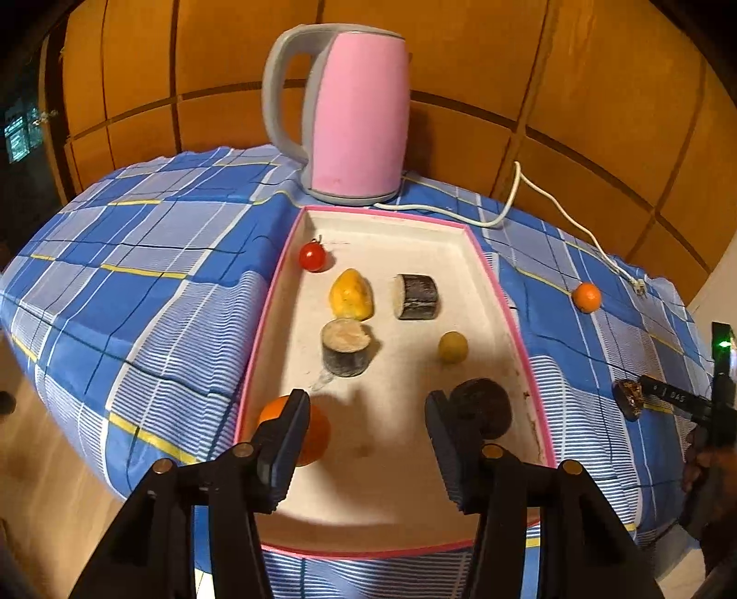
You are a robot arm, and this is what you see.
### depth of the spot at pixel (155, 169)
A rough figure will do. Reply in plain English.
That's 17 in.

### Report the depth value at the spot at pixel (419, 199). A rough figure will do. Reply in plain English.
I'd estimate 15 in.

### What's the depth to the spot at pixel (293, 136)? A rough figure will do. Reply in plain English.
It's about 18 in away.

### i need the depth for the spot at pixel (367, 521)
A rough figure will do. Reply in plain English.
It's roughly 5 in from the lens.

